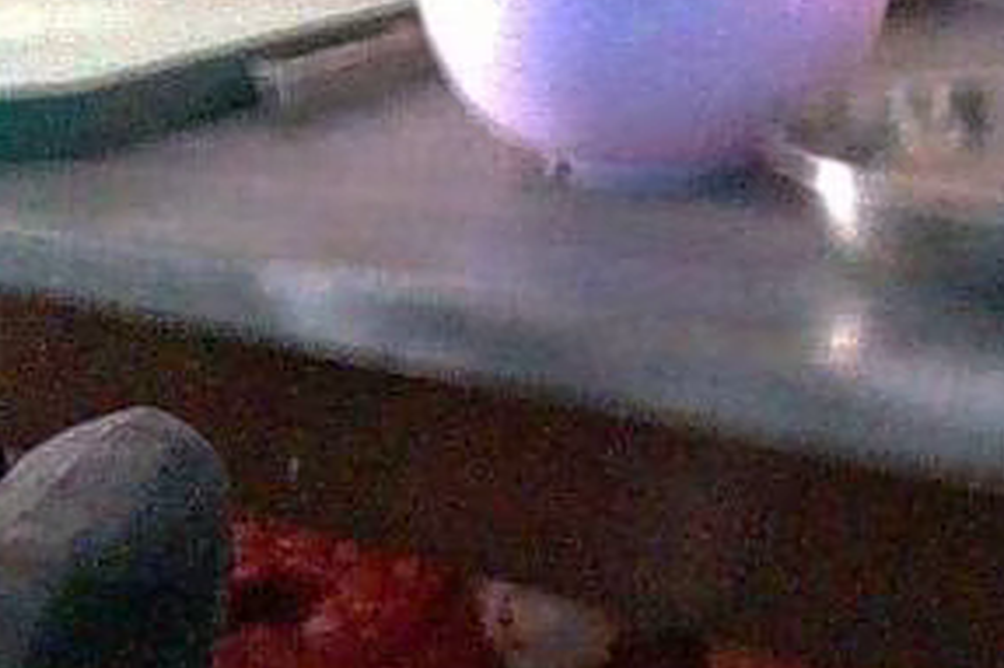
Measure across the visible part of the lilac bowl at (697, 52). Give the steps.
Real size ≈ 12.4 cm
Edge pixels: (435, 52), (869, 52)
Size in pixels = 869 - 435 = 434 px
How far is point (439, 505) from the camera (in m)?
0.36
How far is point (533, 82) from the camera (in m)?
0.39
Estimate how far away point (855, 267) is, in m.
0.34
